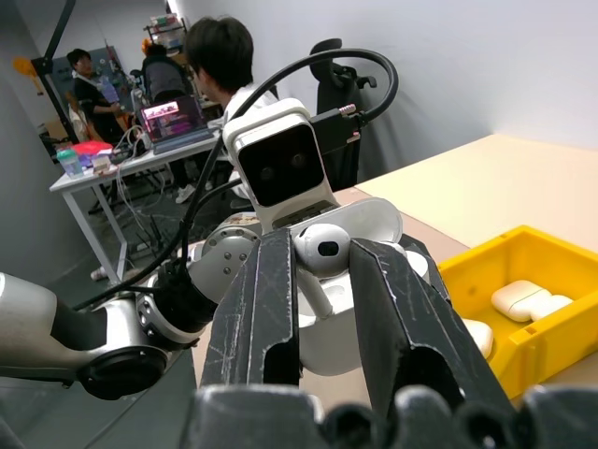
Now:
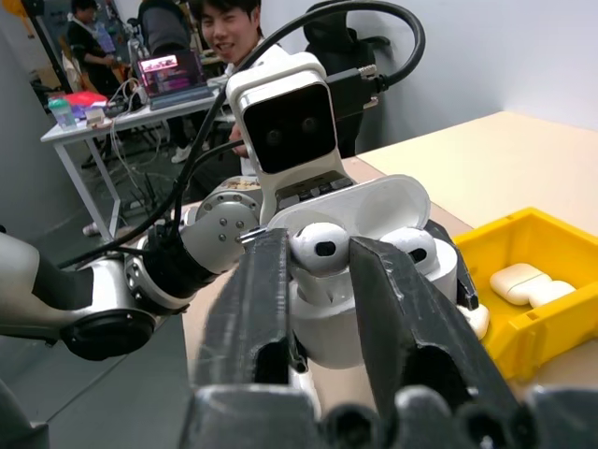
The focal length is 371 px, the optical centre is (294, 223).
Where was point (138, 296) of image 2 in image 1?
[150, 332]
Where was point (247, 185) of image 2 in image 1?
[248, 220]
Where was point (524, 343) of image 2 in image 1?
[526, 359]
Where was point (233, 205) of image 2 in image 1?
[236, 239]
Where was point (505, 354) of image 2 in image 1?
[508, 370]
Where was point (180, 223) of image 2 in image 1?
[187, 259]
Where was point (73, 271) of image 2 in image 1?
[88, 312]
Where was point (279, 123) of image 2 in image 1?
[273, 164]
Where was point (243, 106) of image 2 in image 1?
[238, 148]
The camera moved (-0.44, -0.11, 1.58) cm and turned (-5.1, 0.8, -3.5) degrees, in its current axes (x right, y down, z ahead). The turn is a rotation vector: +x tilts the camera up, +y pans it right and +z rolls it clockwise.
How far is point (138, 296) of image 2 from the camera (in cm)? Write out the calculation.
Same point in image 1: (150, 332)
Lens distortion: small
Corrected for the turn = (150, 332) rotated by (5.1, -0.8, 3.5) degrees = (142, 289)
Shift in y = 289 - 296 = -7 px, too small to triangulate
Depth by eye ≈ 27.9 cm
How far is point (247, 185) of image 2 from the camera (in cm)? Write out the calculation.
Same point in image 1: (248, 220)
Lens distortion: small
Corrected for the turn = (248, 220) rotated by (5.1, -0.8, 3.5) degrees = (244, 184)
Shift in x = 244 - 247 = -3 px, too small to triangulate
Depth by eye ≈ 26.0 cm
